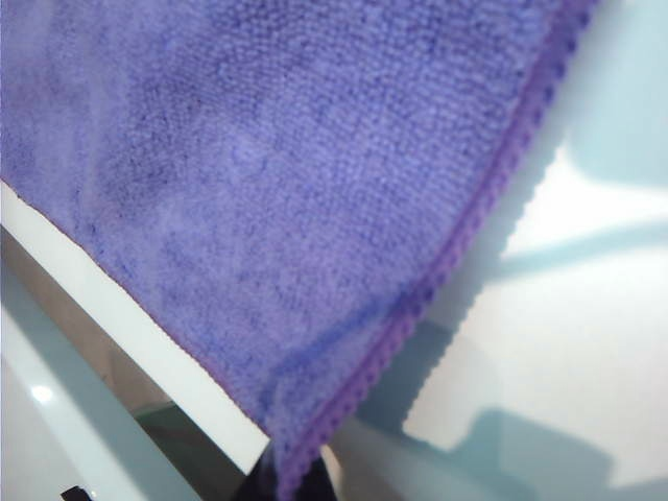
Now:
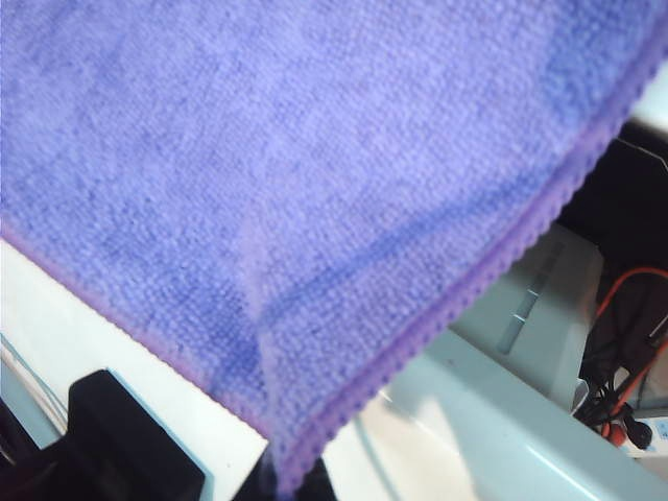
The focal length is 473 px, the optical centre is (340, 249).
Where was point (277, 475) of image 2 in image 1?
on the gripper
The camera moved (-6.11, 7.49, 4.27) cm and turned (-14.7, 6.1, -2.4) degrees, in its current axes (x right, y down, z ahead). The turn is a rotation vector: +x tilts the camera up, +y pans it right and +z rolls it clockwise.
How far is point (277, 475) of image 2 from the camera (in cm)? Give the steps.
Match in image 1: it moves with the camera, so can't triangulate
Depth by eye ≈ 7.9 cm
